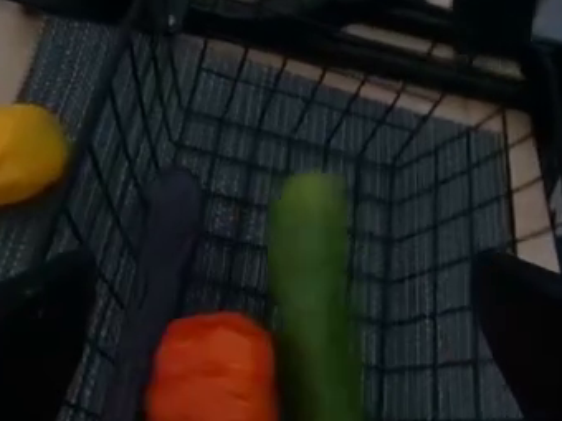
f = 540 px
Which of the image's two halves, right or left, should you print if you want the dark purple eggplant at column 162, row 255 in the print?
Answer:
left
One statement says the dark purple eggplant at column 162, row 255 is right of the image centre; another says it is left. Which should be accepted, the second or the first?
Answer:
the second
